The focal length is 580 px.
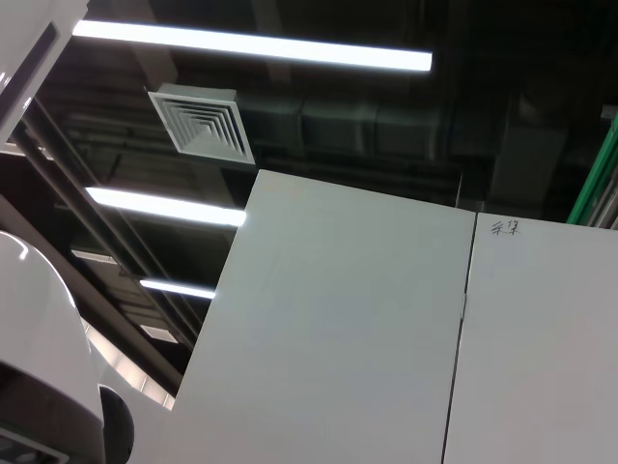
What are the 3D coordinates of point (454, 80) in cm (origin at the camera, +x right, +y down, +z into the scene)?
(61.6, -67.9, 260.9)

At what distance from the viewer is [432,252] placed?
0.93 metres

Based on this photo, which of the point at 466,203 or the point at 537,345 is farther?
the point at 466,203

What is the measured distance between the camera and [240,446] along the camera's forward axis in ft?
2.65

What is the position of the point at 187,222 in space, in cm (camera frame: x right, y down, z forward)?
(-95.8, -8.2, 439.5)

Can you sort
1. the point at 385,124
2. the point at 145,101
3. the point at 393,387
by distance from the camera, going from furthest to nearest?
the point at 145,101
the point at 385,124
the point at 393,387

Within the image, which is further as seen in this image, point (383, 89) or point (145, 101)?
point (145, 101)

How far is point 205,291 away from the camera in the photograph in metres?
4.94

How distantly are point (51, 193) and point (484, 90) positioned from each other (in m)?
3.42

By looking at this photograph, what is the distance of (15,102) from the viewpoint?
498mm

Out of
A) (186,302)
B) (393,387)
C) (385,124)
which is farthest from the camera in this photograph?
(186,302)

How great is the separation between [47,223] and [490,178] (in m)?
3.44

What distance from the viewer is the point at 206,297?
4.99 meters

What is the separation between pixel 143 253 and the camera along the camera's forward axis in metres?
4.89

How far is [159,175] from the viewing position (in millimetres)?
4009

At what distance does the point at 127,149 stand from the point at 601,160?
274.3 centimetres

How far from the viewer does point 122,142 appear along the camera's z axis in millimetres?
3772

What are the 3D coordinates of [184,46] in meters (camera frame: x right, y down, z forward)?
(-0.594, -0.850, 2.681)

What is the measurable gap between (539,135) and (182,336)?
14.137ft

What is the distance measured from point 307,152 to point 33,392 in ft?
9.41

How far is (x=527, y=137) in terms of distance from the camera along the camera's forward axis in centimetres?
255.5

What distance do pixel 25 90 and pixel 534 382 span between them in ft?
2.35
